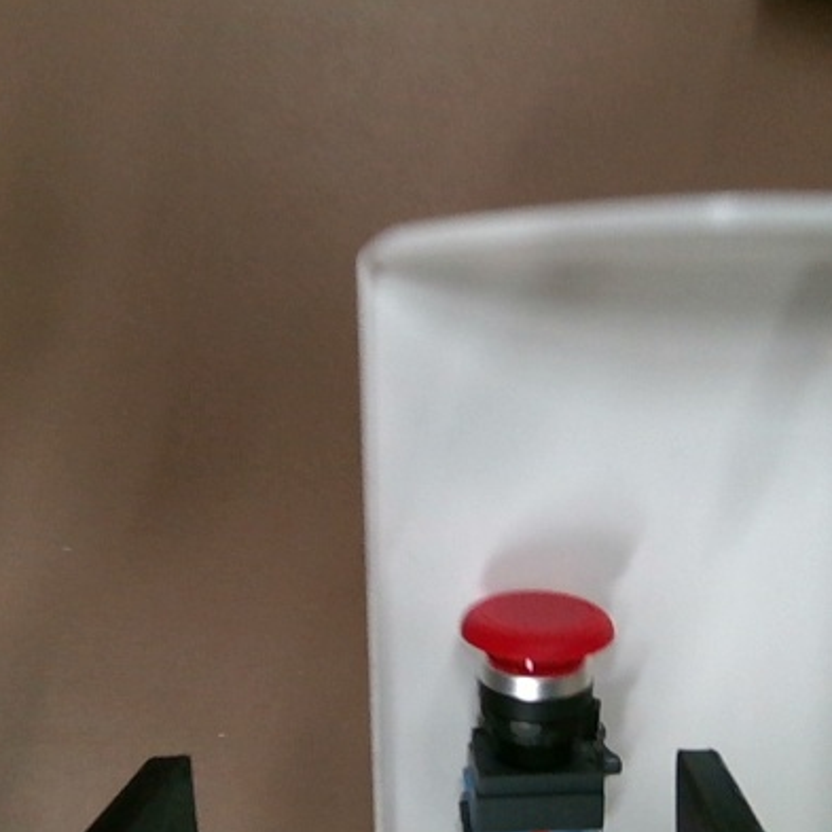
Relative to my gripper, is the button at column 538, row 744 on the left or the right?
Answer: I'm going with right.
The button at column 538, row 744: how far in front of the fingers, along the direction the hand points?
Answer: The button at column 538, row 744: 2.3 inches.
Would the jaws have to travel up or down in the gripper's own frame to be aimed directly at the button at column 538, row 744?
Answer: Move down.
